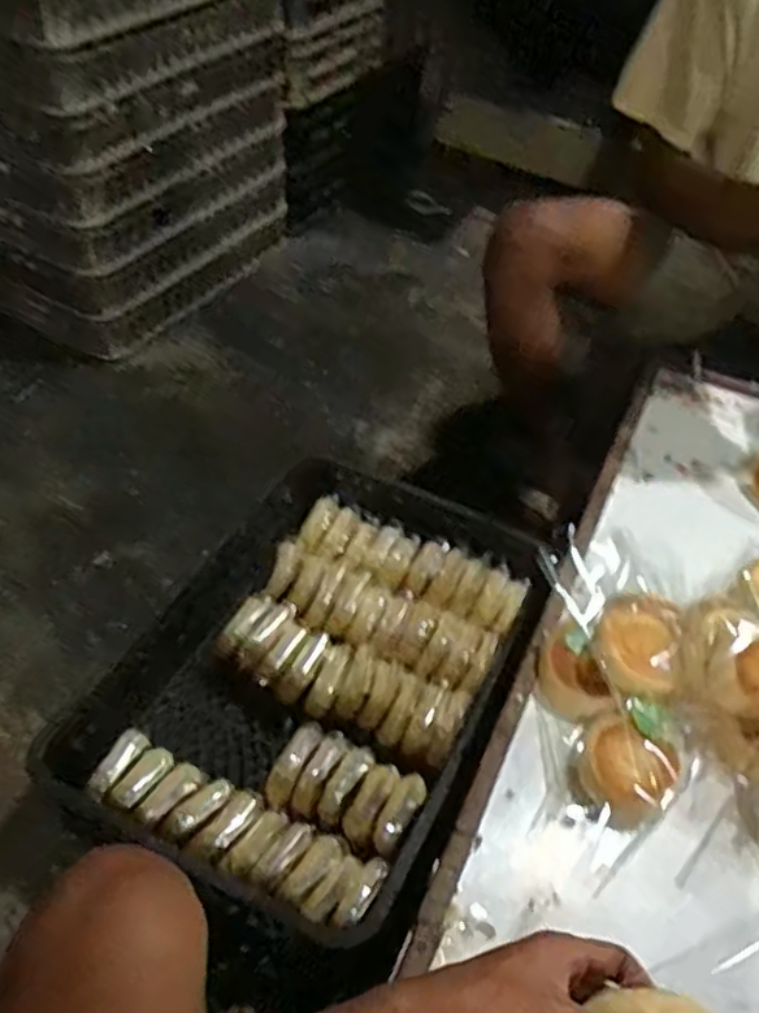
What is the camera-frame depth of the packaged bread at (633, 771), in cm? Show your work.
Edge pixels: (580, 735), (671, 795)
Real size across the view ≈ 9.9 cm
Size in pixels = √((671 − 580)² + (795 − 735)²) = 109 px
Focal length ≈ 800 px
Distance from the camera = focal length × real size / size in pixels = 800 × 9.9 / 109 = 72.7 cm
